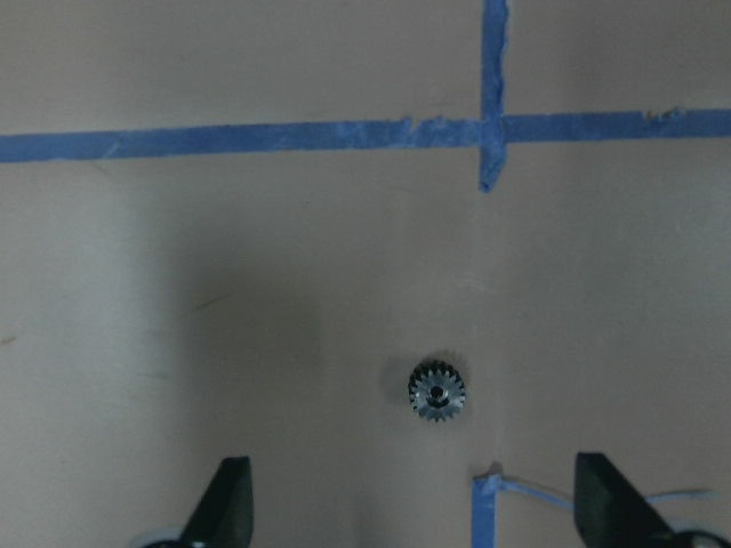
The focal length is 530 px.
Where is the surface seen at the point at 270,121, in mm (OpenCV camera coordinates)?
(-36, -56, 193)

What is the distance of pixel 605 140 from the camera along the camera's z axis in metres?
0.194

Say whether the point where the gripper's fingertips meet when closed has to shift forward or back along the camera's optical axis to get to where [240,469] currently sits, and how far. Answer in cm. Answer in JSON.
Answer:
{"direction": "back", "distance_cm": 2.4}

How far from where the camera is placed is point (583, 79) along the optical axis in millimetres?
190

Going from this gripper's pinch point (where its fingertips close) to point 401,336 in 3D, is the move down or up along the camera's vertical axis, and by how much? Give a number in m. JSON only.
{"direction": "up", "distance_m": 0.034}

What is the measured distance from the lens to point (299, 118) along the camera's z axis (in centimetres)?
19.3

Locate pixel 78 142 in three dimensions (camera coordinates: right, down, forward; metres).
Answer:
(-0.107, -0.049, 0.195)

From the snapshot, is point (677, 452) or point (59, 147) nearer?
point (59, 147)

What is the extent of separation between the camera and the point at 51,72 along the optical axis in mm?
190

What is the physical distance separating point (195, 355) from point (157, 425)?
3.5 centimetres

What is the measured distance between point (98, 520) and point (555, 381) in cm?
20.1

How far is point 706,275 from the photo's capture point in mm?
204

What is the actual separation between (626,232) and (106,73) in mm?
200

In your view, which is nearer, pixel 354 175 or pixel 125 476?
pixel 354 175

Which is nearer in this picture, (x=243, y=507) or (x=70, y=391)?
(x=243, y=507)

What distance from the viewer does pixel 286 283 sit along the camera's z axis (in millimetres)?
205

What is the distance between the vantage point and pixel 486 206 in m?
0.199

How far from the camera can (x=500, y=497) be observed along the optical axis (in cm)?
22.3

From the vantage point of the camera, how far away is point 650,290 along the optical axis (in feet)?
0.674

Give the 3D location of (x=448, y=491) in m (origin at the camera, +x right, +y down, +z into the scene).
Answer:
(0.034, 0.091, 0.223)

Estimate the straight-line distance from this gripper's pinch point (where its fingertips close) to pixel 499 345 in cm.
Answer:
7.0

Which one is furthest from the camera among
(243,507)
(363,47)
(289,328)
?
(289,328)

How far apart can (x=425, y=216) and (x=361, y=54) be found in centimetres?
6.2

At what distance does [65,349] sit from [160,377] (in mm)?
39

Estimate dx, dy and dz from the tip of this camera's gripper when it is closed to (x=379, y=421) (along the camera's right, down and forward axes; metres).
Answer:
(-0.008, 0.002, 0.056)

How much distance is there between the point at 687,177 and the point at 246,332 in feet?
0.582

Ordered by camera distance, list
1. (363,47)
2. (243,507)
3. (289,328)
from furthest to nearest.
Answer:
1. (289,328)
2. (363,47)
3. (243,507)
